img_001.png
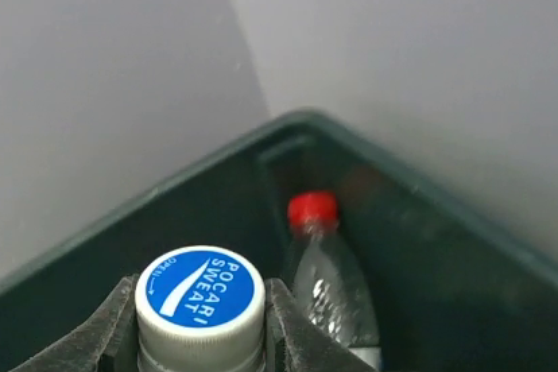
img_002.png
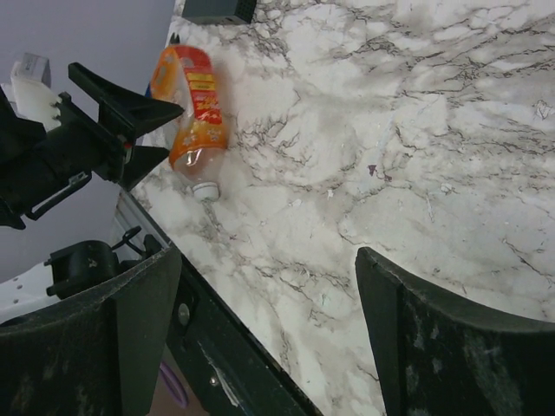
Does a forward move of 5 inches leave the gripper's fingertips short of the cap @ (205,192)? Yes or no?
Yes
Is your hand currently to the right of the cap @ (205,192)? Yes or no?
Yes
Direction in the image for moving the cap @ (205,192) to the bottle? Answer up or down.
up
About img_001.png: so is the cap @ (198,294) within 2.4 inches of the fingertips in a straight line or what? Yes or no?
Yes
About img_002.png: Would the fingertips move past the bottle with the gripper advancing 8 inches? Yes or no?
No
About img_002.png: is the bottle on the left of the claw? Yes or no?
Yes
